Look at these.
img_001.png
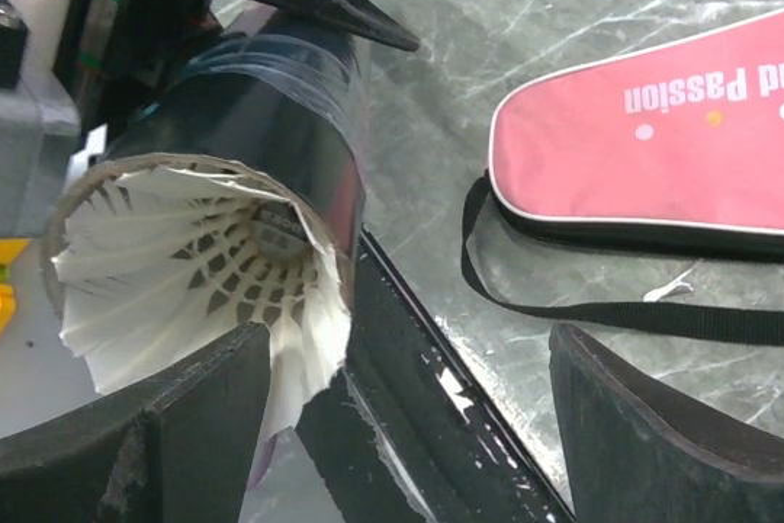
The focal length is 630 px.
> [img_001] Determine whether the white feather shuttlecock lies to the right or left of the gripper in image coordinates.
left
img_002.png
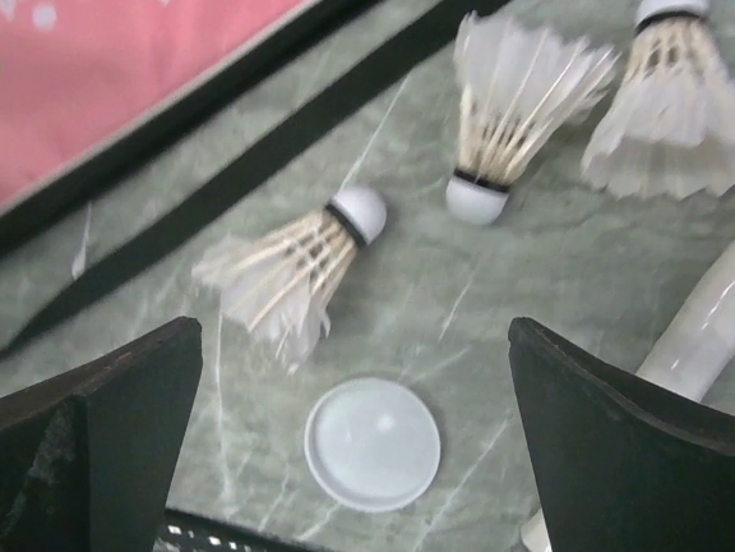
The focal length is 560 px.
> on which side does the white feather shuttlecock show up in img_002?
right
